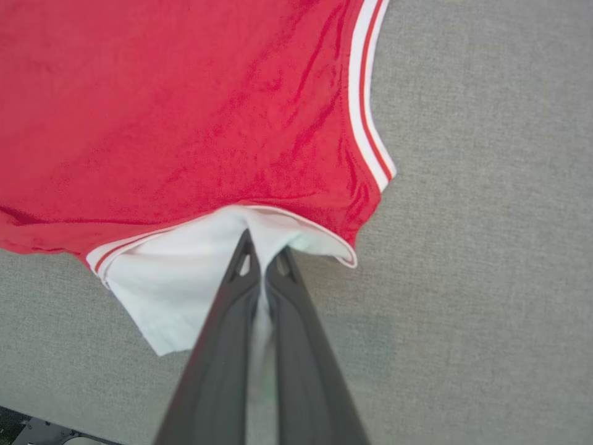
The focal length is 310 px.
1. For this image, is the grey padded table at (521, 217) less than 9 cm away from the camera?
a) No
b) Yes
a)
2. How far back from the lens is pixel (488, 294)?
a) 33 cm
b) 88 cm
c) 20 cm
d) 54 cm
c)
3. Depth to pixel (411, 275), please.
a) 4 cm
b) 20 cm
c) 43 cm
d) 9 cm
b)
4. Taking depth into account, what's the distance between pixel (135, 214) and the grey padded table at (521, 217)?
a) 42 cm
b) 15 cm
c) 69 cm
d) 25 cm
d)
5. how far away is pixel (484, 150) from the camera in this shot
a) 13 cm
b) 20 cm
b)
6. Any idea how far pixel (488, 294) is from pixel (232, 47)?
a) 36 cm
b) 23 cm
b)
